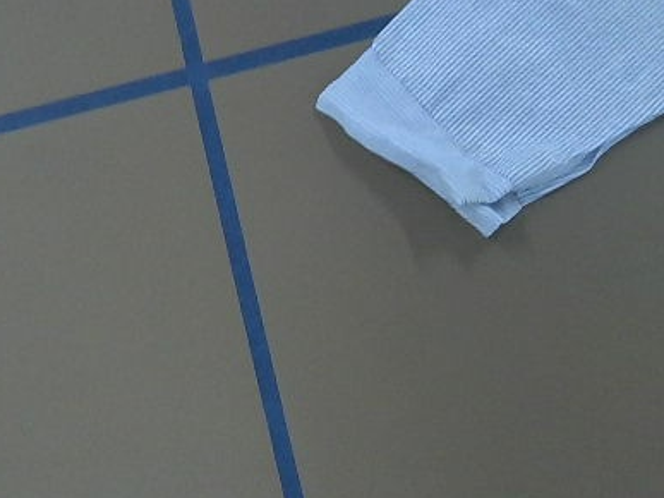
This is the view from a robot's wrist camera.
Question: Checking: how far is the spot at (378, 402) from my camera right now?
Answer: about 42.4 centimetres

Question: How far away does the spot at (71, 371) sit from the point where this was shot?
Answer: about 42.4 centimetres

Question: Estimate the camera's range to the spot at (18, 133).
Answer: about 43.0 centimetres

